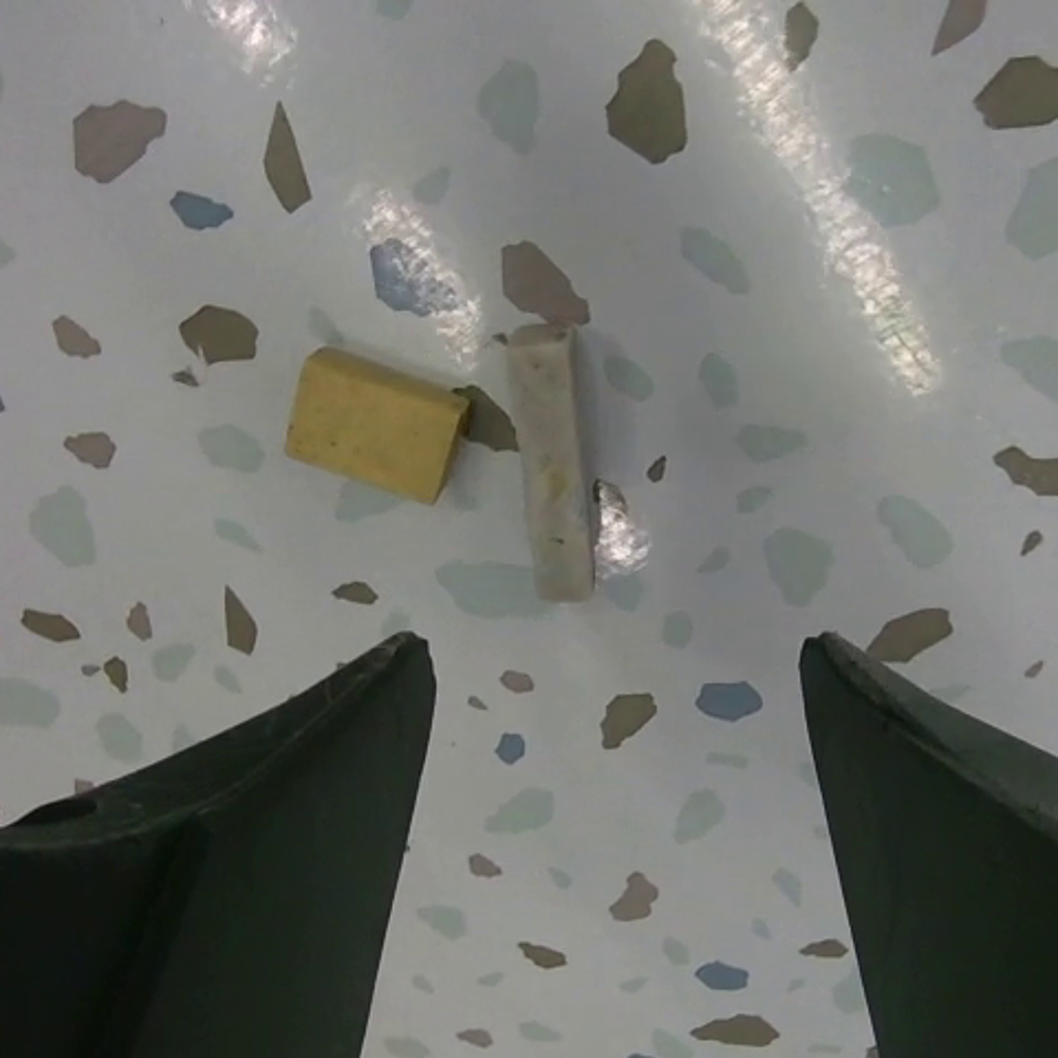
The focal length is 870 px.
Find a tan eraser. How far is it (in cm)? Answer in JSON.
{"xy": [543, 347], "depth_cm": 15.8}
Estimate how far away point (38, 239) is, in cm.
17.1
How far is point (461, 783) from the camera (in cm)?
22.8
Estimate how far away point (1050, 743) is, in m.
0.217
